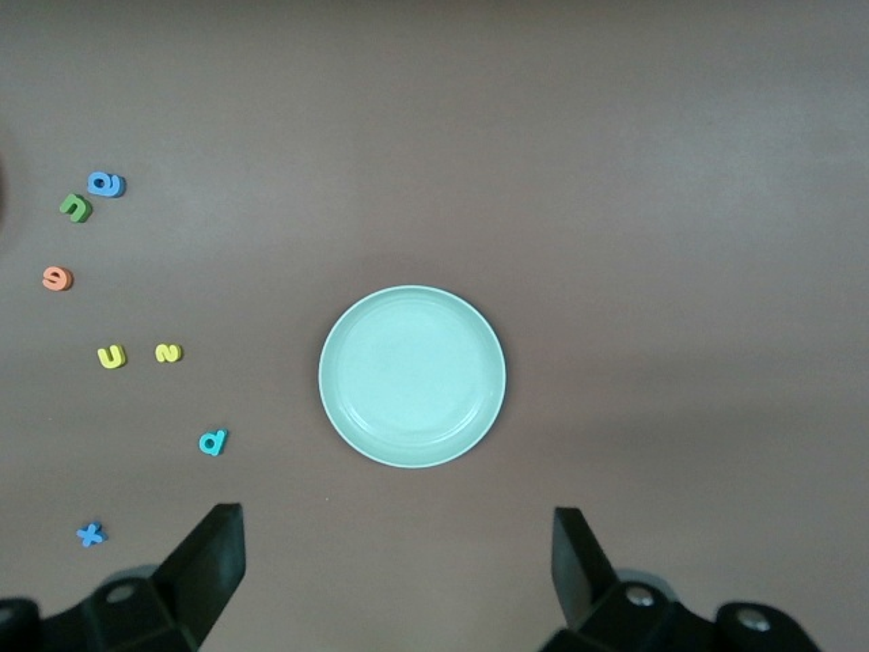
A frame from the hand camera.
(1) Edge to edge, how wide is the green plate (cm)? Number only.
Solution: 20.0
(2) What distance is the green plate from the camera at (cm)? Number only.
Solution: 57.6
